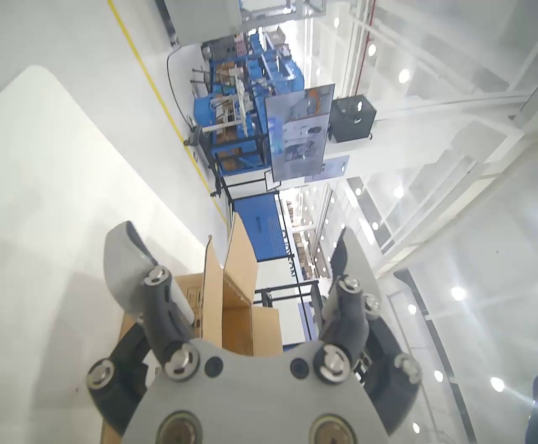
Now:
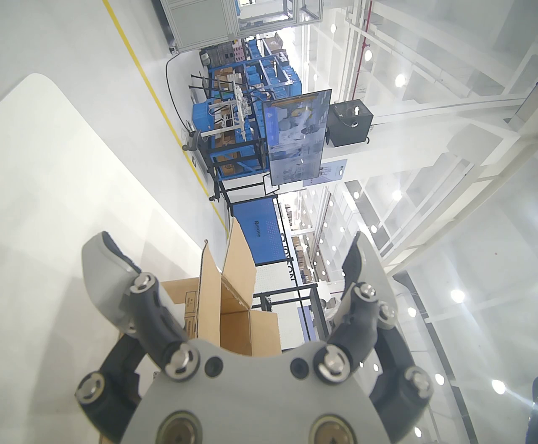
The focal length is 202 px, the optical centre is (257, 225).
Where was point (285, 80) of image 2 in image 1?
[287, 74]
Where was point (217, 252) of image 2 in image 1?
[219, 247]
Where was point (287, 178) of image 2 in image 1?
[289, 174]
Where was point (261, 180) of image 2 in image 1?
[263, 176]
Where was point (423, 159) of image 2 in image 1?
[426, 156]
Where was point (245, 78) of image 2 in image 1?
[247, 73]
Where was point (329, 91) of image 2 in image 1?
[332, 86]
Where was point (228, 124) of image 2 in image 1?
[229, 119]
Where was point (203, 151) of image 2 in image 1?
[204, 147]
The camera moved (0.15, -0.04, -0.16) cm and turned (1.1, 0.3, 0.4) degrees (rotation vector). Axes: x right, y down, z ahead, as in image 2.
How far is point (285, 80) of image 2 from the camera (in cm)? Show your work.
In image 1: (287, 74)
Lens distortion: small
Corrected for the turn = (287, 74) rotated by (-1.1, -0.3, -0.4) degrees = (284, 80)
Parallax in x = 284 − 285 = -1 px, too small to triangulate
Estimated depth ≈ 402.8 cm
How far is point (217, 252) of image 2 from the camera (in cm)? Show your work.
In image 1: (219, 247)
Lens distortion: small
Corrected for the turn = (219, 247) rotated by (-1.1, -0.3, -0.4) degrees = (218, 251)
Parallax in x = 218 − 217 = 1 px, too small to triangulate
Estimated depth ≈ 308.1 cm
